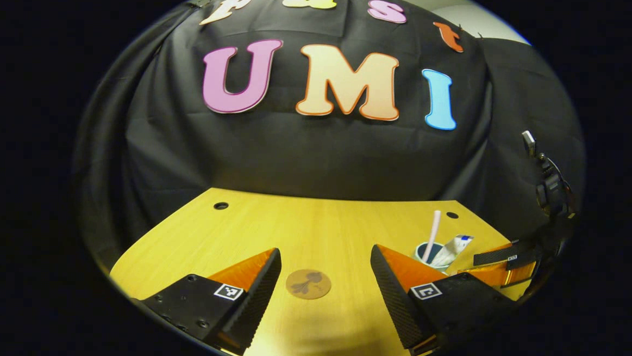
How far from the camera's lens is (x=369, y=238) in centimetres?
40.2

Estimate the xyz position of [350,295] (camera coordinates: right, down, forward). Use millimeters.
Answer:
(54, 230, 230)

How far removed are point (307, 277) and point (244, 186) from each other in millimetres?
464

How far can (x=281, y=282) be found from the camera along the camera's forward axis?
25.7cm

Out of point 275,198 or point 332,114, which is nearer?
point 332,114

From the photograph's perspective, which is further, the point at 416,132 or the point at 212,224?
the point at 416,132

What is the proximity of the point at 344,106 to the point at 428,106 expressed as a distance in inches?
12.49

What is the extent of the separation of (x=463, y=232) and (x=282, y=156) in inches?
26.59

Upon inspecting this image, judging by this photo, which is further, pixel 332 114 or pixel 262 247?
pixel 332 114

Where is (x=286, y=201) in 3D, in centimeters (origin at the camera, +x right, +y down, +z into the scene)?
(-10.1, 9.2, 58.7)

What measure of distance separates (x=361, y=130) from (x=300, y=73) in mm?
296

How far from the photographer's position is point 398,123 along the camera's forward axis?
0.52 meters

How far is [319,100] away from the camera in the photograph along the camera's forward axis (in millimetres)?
498

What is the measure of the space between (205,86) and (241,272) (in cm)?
66.8

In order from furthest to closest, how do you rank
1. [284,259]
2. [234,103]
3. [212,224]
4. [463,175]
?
[463,175] → [234,103] → [212,224] → [284,259]

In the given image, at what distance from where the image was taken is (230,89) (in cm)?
46.5

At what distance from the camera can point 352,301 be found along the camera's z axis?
0.714 ft

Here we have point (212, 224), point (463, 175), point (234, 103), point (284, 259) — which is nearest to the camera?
point (284, 259)

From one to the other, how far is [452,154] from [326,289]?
703 millimetres

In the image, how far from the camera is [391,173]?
591 mm

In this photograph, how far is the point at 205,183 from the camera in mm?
616

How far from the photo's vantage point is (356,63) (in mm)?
446

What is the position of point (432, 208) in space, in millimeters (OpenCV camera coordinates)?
(454, 139, 560)
